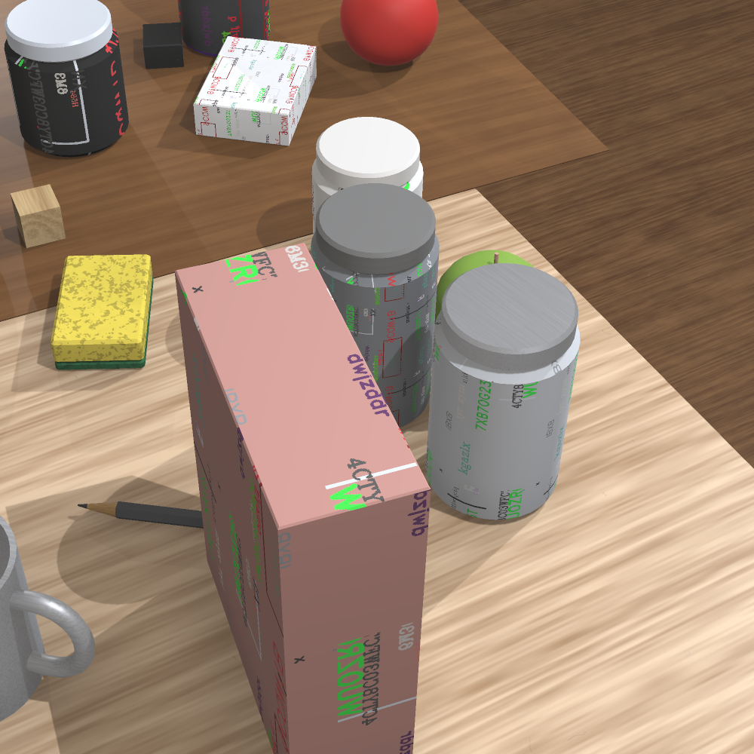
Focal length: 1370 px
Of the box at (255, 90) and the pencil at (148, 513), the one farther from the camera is the box.
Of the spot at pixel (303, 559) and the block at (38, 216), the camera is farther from the block at (38, 216).
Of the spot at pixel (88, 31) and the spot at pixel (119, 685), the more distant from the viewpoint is the spot at pixel (88, 31).
